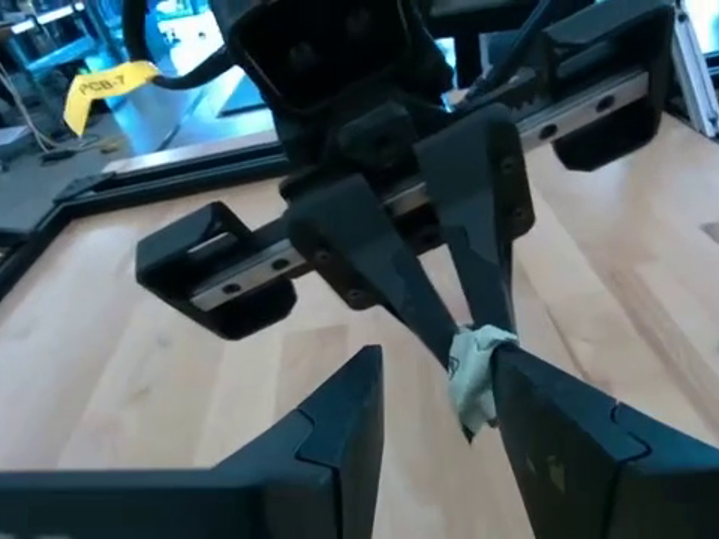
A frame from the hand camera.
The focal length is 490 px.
What's the distance to point 93,412 from the camera position?
A: 696mm
B: 168mm
C: 342mm
Answer: C: 342mm
Let me know the depth of point 125,442.
A: 539mm
B: 314mm
C: 923mm
D: 1583mm
Answer: B: 314mm
How far is it from point 412,244 over to point 581,240?
A: 256mm
B: 132mm
C: 960mm
D: 496mm
Answer: A: 256mm
hey which is further back, point 592,410 or point 411,475
A: point 411,475
B: point 592,410
Answer: A: point 411,475
I want to know how far point 280,373 is from the camera.
A: 2226mm
B: 331mm
C: 1180mm
D: 625mm
Answer: B: 331mm
Which is the more distant of point 581,240 and point 412,244?
A: point 412,244
B: point 581,240
Answer: B: point 581,240
Checking: how far is point 280,373 from point 125,442?
A: 105mm
B: 54mm
Answer: A: 105mm
